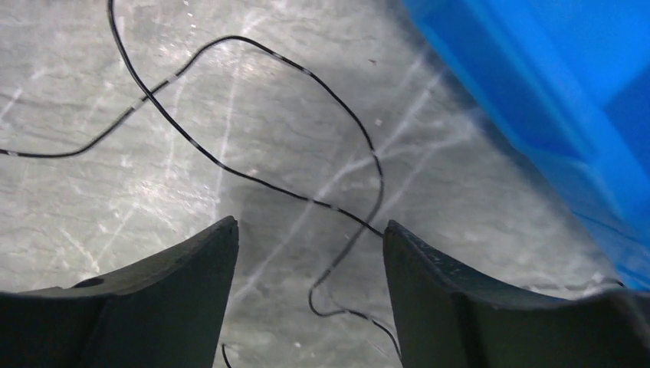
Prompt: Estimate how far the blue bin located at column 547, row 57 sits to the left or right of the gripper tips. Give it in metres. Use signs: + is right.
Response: 0.074

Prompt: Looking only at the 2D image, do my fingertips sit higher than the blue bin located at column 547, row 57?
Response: no

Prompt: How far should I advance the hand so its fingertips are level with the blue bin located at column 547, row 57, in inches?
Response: 0.5

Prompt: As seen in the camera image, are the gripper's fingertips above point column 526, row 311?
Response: yes

